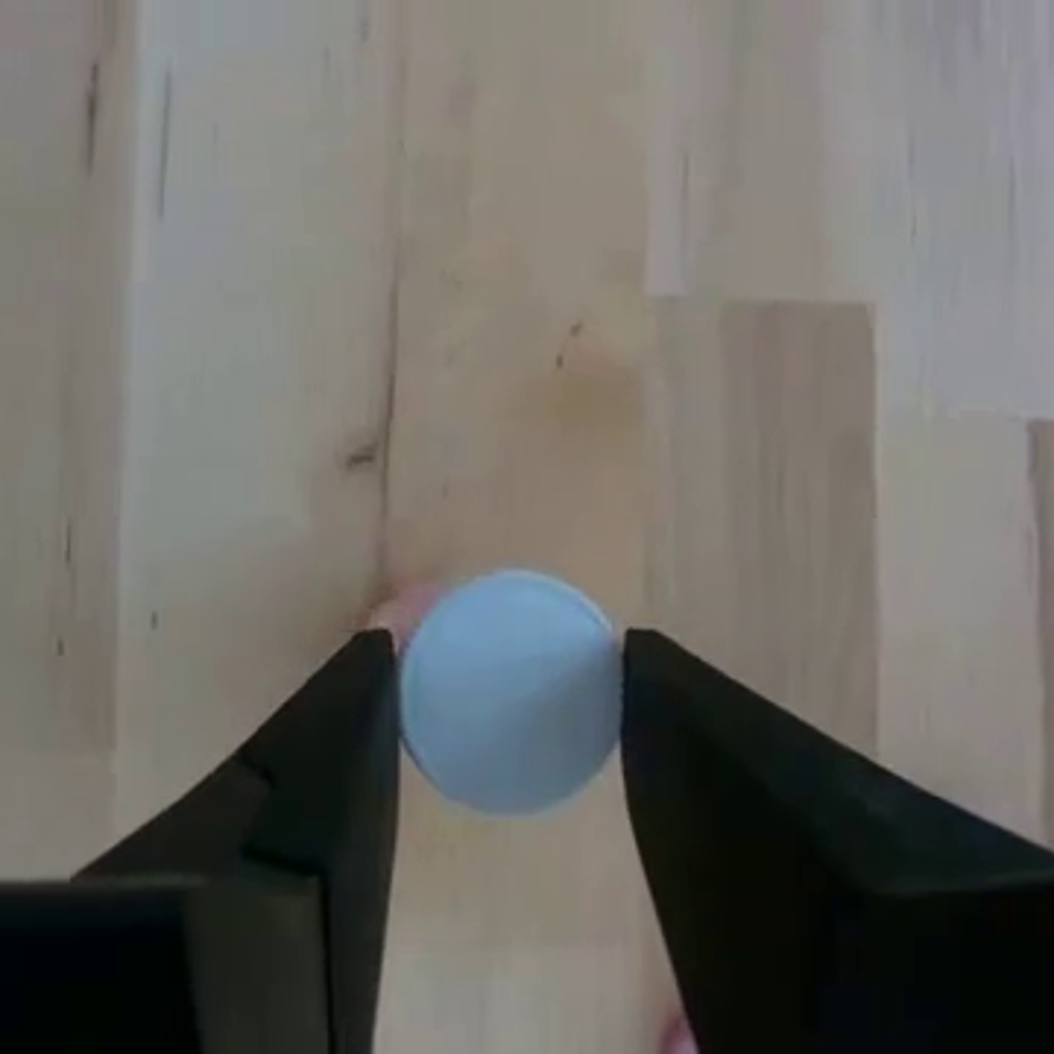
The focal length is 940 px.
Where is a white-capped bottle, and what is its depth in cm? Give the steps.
Location: (507, 689)
Edge pixels: (479, 576), (538, 809)
Span in pixels = sqrt((538 - 479)**2 + (809 - 576)**2) = 240 px
Actual span ~ 2.5 cm
Distance = focal length * actual span / span in pixels = 940 * 2.5 / 240 = 9.8 cm
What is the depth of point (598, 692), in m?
0.099
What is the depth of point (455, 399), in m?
0.166
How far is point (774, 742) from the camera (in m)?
0.076
